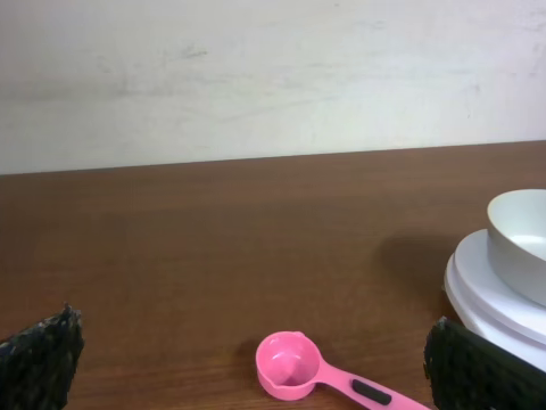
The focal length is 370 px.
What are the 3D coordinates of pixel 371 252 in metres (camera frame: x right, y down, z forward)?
(0.105, 0.050, 0.397)

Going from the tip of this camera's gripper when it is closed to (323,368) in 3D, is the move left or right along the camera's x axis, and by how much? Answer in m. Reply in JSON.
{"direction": "right", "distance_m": 0.040}

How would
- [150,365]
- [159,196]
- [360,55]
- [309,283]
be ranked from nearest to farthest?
[150,365]
[309,283]
[159,196]
[360,55]

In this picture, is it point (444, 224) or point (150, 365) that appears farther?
point (444, 224)

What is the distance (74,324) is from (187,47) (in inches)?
20.47

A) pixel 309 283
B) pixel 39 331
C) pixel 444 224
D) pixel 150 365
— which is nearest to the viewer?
pixel 39 331

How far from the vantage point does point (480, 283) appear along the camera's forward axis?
0.980ft

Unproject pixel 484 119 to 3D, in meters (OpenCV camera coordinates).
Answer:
(0.359, -0.146, 0.637)

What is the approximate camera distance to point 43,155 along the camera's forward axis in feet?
1.934

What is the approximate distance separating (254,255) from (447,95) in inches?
17.29

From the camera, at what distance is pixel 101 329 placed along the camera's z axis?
0.312m

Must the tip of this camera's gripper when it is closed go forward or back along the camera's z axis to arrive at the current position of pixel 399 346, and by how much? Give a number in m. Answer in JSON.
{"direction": "forward", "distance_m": 0.198}

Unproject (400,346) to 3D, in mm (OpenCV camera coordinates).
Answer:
(101, 112, 293)

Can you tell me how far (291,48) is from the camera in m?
0.551

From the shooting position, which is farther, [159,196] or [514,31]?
[514,31]

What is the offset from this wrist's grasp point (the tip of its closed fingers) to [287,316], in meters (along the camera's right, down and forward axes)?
(0.016, 0.063, 0.228)

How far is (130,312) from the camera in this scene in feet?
1.078

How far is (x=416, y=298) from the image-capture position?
338 mm

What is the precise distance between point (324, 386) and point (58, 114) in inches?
21.53

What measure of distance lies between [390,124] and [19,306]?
571mm

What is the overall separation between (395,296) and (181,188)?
0.334m

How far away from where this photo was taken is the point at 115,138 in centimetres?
58.9

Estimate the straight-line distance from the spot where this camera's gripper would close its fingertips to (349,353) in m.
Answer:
0.219

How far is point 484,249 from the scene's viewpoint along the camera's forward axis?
32.7cm

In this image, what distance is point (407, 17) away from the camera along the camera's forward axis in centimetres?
54.6

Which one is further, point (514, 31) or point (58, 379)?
point (514, 31)
